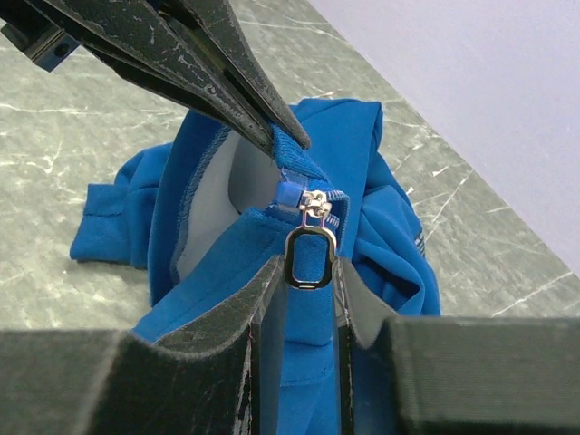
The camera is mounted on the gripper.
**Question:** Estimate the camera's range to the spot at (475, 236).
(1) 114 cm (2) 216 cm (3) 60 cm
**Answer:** 3

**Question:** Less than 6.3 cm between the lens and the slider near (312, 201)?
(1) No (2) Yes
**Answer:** 1

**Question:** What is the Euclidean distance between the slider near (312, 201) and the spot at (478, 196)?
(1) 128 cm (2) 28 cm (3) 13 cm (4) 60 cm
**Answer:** 4

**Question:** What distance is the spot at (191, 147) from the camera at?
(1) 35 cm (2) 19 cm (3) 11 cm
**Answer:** 2

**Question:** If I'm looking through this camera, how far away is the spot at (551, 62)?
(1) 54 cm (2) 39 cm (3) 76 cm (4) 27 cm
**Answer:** 1

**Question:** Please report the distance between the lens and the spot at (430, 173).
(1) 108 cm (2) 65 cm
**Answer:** 2

